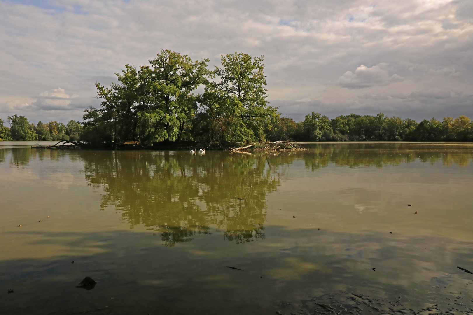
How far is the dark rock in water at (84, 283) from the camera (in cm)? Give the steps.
Opposite edges: (76, 286), (94, 286)
True size ≈ 22.6 cm
Apparent size = 94 - 76 = 18 px
Focal length ≈ 310 px
Distance from the camera = focal length × true size / apparent size = 310 × 22.6 / 18 = 389.2 cm
